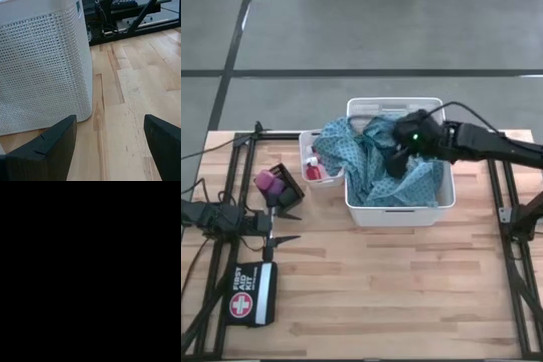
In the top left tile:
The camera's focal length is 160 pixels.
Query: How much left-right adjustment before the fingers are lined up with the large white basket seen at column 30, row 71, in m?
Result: Approximately 0.116 meters to the left.
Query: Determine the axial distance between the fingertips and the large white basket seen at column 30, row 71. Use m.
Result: 0.157 meters.
